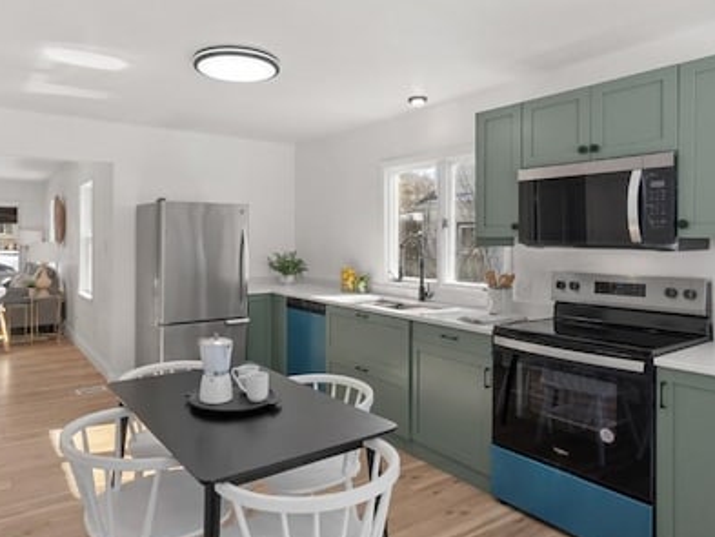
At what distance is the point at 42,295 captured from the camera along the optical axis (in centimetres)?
680

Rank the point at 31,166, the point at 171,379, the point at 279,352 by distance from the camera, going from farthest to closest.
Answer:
the point at 31,166
the point at 279,352
the point at 171,379

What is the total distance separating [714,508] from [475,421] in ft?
3.73

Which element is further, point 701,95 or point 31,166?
point 31,166

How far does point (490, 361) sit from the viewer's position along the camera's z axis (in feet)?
9.89

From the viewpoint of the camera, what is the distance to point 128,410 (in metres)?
2.09

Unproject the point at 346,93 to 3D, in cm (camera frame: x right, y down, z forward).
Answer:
(-8, -122, 381)

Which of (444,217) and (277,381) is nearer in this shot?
(277,381)

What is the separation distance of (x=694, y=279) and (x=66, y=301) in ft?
22.3

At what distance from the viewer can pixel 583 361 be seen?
2.56 metres

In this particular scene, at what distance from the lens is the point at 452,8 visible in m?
2.43

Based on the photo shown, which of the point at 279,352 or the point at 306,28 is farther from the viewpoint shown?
the point at 279,352

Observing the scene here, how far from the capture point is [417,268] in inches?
176

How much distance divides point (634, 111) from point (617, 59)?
595 millimetres

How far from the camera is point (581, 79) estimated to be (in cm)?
322

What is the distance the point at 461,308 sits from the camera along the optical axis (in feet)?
12.7

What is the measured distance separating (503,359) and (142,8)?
239 cm

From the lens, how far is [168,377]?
2.43 metres

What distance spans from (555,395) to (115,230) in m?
3.83

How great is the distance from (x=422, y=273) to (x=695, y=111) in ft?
7.14

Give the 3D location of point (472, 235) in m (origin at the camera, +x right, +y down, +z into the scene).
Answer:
(0.82, -0.24, 4.06)

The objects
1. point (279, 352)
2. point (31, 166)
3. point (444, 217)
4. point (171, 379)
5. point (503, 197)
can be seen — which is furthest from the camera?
point (31, 166)

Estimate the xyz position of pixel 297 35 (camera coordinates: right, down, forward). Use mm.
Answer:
(-303, -1165, 2714)
